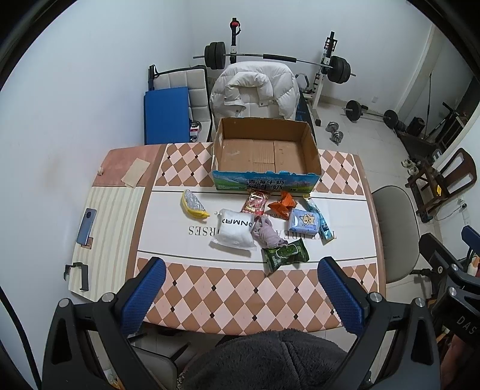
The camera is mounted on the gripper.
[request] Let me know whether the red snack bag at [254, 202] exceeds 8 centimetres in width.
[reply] No
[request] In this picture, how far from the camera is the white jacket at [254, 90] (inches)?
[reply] 36.9 inches
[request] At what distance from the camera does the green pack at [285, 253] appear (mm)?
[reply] 402 millimetres
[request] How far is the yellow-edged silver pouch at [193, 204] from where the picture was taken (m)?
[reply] 0.479 metres
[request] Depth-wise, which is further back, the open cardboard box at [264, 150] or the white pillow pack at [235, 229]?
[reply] The open cardboard box
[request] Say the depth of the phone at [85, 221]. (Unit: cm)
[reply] 46.4 centimetres
